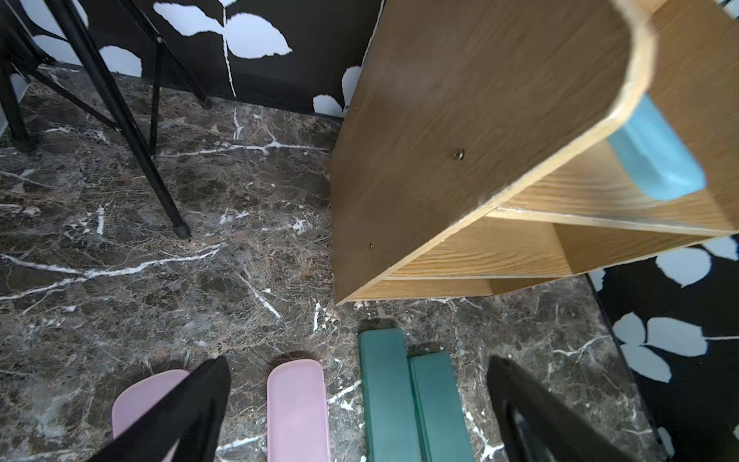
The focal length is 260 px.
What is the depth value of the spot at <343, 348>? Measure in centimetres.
39.3 centimetres from the camera.

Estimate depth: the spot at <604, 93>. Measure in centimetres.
Its depth is about 9.1 centimetres.

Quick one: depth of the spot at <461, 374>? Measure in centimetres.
I'd say 43.9 centimetres.

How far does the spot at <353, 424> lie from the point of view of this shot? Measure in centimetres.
Close to 35.9 centimetres.

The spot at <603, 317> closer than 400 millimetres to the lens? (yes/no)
no

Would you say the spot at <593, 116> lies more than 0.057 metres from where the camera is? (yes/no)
yes

